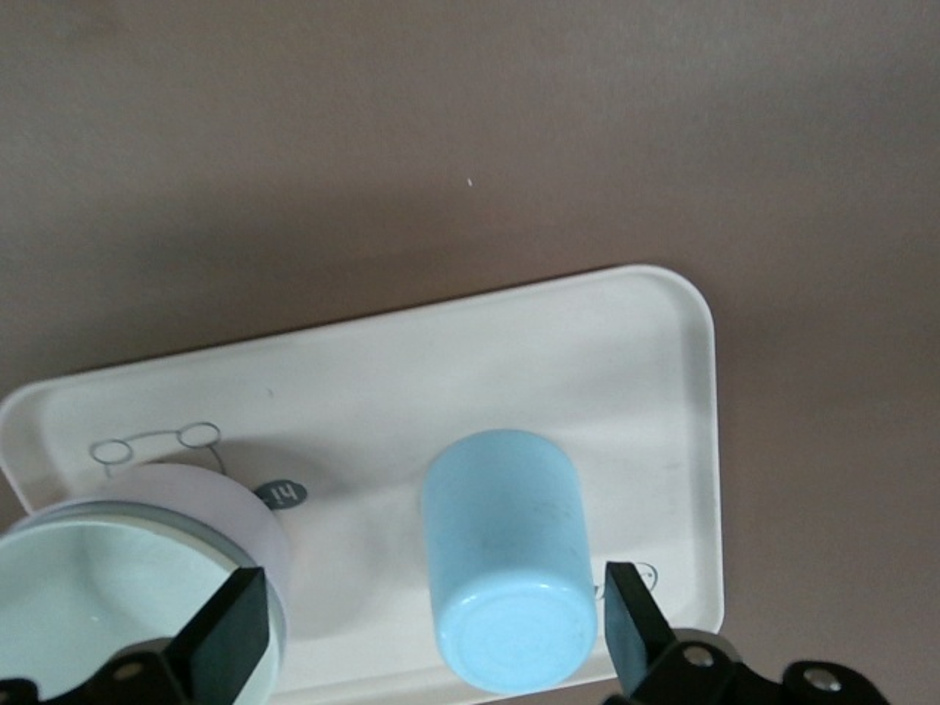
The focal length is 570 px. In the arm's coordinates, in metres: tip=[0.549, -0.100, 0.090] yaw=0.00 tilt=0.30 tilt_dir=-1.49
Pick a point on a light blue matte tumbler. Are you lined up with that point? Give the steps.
Light blue matte tumbler: at (505, 558)
Where the gripper would land: (444, 417)
Gap right in the image: about 0.022 m
Gap up in the image: about -0.019 m
Image right, in the arm's axes = (cos(yaw), sin(yaw)) = (cos(0.00), sin(0.00)) = (1.000, 0.000)
Image up, in the arm's axes = (-sin(yaw), cos(yaw)) = (0.000, 1.000)
Move = gap right * image right + gap up * image up = 0.022 * (1.000, 0.000) + (-0.019) * (0.000, 1.000) = (0.022, -0.019) m
New position = tip + move = (0.549, -0.100) + (0.022, -0.019) = (0.571, -0.119) m
Distance to move = sqrt(0.022^2 + (-0.019)^2) = 0.029 m
Lined up (within 0.02 m)? 0.029 >= 0.02, so no
